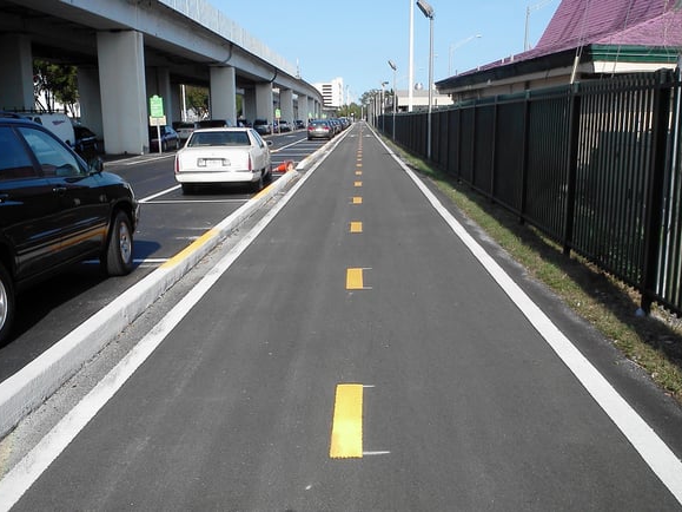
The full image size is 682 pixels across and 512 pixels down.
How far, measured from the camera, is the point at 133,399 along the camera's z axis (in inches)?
182

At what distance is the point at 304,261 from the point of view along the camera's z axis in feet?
29.3

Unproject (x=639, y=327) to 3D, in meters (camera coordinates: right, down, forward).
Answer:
(2.63, 0.63, 5.93)

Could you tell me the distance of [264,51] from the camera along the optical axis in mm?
67222

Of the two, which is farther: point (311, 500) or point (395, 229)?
point (395, 229)

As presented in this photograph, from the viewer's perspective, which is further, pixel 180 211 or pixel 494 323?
pixel 180 211

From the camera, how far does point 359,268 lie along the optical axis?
8429 millimetres

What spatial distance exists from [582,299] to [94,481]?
5.05 meters

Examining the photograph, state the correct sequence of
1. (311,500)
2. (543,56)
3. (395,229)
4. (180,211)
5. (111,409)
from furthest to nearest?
(543,56) > (180,211) > (395,229) > (111,409) > (311,500)

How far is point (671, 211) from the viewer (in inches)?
221

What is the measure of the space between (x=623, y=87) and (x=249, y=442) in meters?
5.09

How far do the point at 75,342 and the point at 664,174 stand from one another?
5053 mm

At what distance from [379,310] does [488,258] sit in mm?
2872

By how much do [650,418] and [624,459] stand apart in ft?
2.06

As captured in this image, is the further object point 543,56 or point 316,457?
point 543,56

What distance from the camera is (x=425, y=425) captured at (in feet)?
13.7

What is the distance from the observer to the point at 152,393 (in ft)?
15.5

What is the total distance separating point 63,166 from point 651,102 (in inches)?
223

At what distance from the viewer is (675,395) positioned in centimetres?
456

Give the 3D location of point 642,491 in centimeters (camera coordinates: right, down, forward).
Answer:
(154, 120, 344)

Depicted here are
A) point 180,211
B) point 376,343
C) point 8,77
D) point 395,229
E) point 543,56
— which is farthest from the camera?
point 8,77

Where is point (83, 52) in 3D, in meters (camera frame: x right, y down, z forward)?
(-16.21, -12.77, 42.42)

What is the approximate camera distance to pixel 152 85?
182ft
